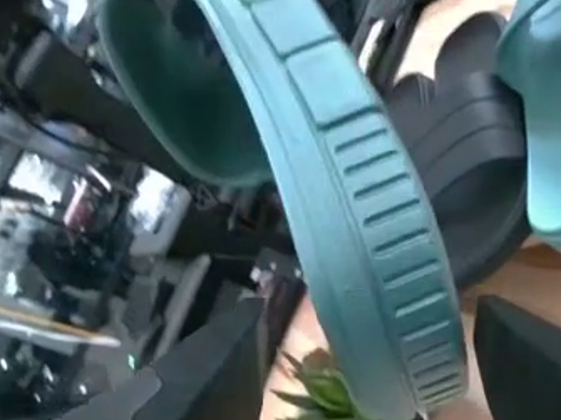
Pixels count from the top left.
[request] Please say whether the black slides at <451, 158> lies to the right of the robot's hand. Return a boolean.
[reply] True
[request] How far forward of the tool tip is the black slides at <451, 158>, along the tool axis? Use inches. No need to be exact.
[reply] About 10 inches
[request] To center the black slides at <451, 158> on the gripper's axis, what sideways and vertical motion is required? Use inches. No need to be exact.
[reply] Right by 3 inches / down by 1 inch
